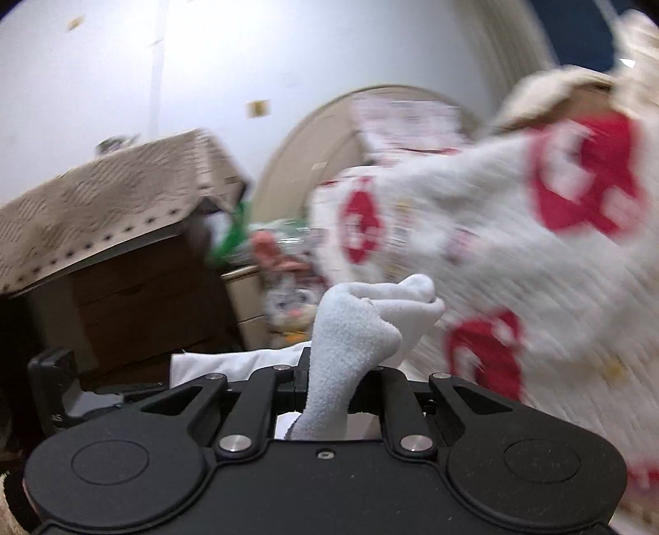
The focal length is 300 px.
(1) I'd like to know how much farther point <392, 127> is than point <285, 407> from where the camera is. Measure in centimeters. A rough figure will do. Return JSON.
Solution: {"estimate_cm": 120}
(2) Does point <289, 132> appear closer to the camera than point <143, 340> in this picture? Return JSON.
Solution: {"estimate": false}
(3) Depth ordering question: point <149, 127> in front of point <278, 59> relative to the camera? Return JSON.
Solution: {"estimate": true}
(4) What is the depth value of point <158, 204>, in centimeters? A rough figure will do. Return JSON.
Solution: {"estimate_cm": 52}
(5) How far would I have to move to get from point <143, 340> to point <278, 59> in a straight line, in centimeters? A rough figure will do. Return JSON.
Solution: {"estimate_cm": 138}
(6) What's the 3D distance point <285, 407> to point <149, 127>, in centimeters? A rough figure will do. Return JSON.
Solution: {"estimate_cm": 138}
